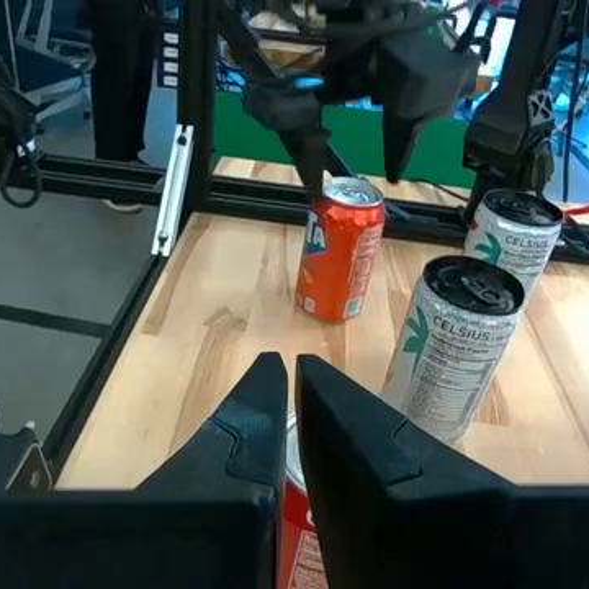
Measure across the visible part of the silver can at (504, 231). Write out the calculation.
Real span ~ 5.7 cm
Edge pixels: (475, 217), (549, 254)
Span in the image = sqrt((549 - 475)**2 + (254 - 217)**2) = 83 px
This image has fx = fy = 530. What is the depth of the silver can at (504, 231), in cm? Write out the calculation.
Depth = focal length * real span / span in the image = 530 * 5.7 / 83 = 36.4 cm
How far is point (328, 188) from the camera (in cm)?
44.8
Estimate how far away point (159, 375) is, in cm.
42.9
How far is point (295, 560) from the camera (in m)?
0.223
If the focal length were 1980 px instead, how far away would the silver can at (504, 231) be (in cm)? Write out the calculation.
Depth = focal length * real span / span in the image = 1980 * 5.7 / 83 = 136.0 cm
